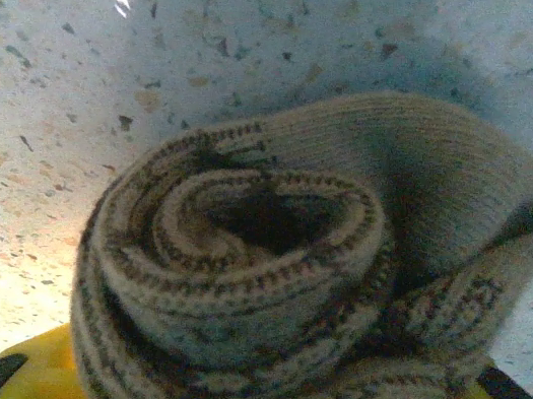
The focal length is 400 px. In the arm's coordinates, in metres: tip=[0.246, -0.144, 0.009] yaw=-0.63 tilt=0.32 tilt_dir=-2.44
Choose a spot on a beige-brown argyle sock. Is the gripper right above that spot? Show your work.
Beige-brown argyle sock: at (316, 260)
Going straight down, the gripper lands at: (242, 281)
Gap right in the picture ~ 0.012 m
Gap up in the picture ~ 0.043 m
Picture right, in the arm's axes = (cos(yaw), sin(yaw)) = (cos(-0.63), sin(-0.63)) = (0.808, -0.589)
Picture up, in the arm's axes = (-sin(yaw), cos(yaw)) = (0.589, 0.808)
Move = gap right * picture right + gap up * picture up = 0.012 * (0.808, -0.589) + 0.043 * (0.589, 0.808) = (0.035, 0.028) m
Target = tip + move = (0.246, -0.144) + (0.035, 0.028) = (0.281, -0.116) m
Length of the move = sqrt(0.035**2 + 0.028**2) = 0.045 m
Lined up (within 0.02 m)? 0.045 >= 0.02, so no
